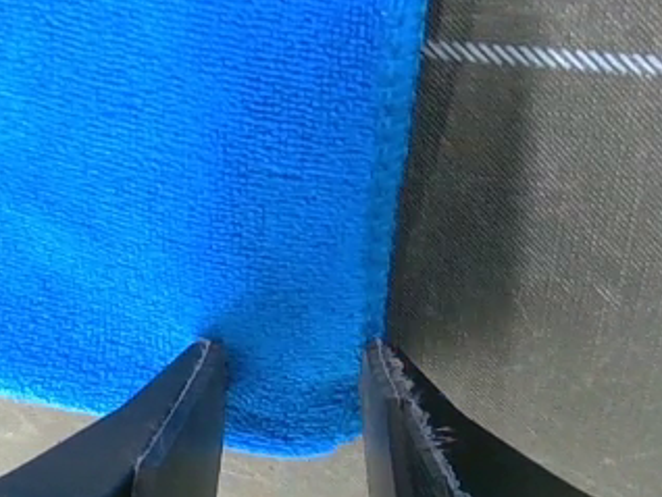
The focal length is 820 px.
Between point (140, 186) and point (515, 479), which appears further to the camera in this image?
point (140, 186)

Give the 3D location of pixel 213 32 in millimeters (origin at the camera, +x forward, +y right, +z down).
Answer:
(134, -19, -36)

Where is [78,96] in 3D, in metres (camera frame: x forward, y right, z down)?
(0.143, -0.045, -0.027)

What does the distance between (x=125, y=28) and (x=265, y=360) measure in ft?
0.213

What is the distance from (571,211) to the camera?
5.27 inches

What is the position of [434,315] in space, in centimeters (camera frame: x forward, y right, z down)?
(14.7, 1.8, 1.2)

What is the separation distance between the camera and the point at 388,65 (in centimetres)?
13.0

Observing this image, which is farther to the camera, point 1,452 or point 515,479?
point 1,452

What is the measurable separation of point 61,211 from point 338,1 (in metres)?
0.065

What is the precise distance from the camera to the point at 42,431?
181mm

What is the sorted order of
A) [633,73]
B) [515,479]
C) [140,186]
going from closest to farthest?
[515,479]
[633,73]
[140,186]

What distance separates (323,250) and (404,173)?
2.0 centimetres

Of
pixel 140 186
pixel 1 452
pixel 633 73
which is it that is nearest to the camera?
pixel 633 73

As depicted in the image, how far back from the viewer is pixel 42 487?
7.8 centimetres

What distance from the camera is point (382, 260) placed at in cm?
14.2

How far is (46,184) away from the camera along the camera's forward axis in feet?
0.494

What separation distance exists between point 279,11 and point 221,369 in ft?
0.192

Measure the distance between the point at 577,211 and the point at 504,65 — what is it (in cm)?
2.6

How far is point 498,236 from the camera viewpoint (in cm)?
13.9

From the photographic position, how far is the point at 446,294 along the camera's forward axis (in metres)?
0.145

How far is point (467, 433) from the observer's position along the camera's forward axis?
0.327 ft

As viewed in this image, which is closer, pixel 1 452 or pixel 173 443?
pixel 173 443

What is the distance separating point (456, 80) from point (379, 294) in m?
0.039
